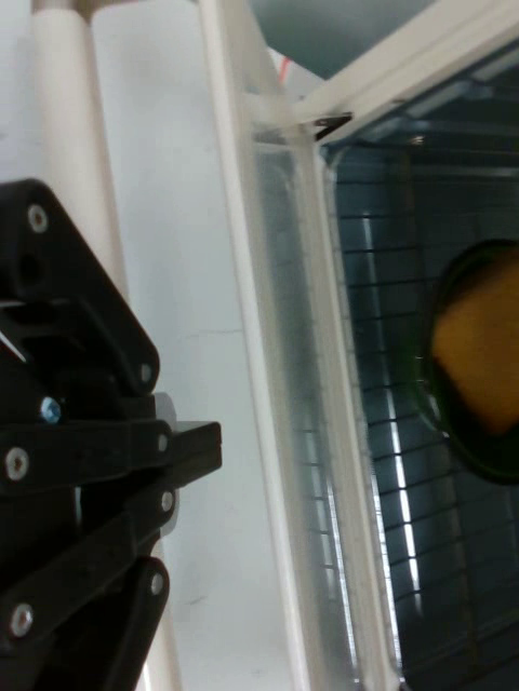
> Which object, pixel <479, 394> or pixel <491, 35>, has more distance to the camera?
pixel <479, 394>
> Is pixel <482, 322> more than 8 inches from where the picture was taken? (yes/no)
yes
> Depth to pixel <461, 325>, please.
16.1 inches
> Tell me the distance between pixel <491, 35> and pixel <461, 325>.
6.7 inches
